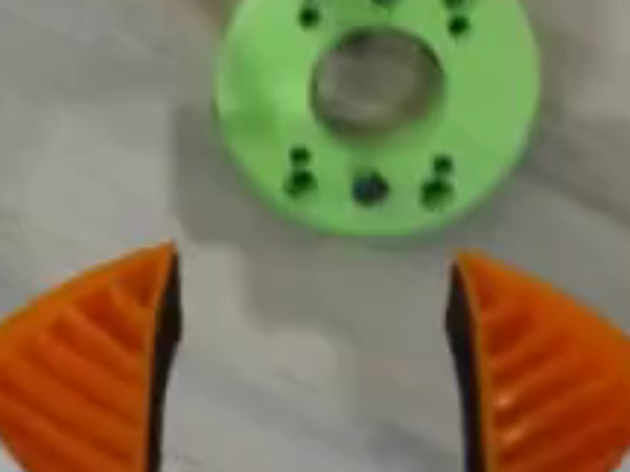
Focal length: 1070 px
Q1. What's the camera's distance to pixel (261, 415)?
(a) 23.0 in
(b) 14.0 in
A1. b

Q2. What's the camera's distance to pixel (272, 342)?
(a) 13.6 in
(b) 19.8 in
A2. a

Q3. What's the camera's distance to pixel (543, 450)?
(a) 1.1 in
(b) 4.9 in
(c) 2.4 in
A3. b

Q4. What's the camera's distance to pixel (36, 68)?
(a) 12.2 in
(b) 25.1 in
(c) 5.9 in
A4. a

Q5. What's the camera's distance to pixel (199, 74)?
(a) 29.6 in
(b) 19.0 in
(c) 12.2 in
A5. c

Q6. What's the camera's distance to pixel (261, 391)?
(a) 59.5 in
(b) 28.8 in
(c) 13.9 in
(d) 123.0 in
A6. c

